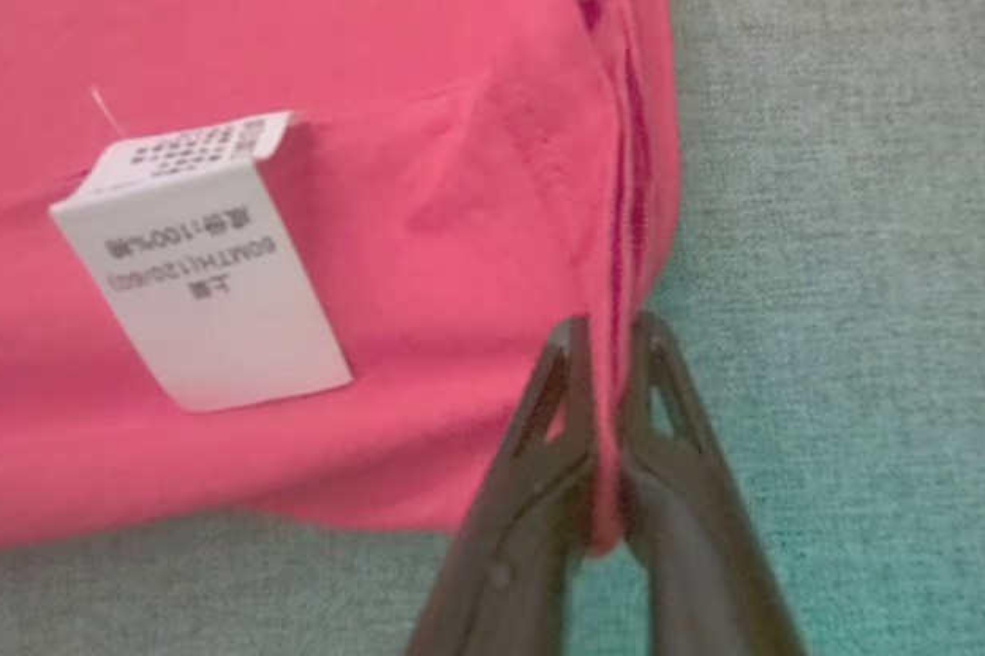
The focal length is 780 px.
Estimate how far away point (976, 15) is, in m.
0.14
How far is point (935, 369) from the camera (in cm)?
12.0
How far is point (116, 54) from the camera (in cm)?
14.0
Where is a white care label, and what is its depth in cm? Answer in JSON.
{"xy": [203, 271], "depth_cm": 10.2}
